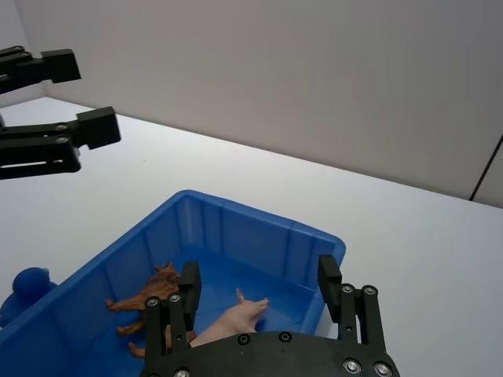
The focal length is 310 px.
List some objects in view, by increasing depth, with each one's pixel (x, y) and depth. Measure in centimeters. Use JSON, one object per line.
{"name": "blue plastic bin", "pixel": [71, 331], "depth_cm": 23.7}
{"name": "pink pig figurine", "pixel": [243, 317], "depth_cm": 25.5}
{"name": "blue toy", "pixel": [31, 284], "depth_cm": 27.3}
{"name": "brown animal figurine", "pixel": [164, 283], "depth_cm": 27.5}

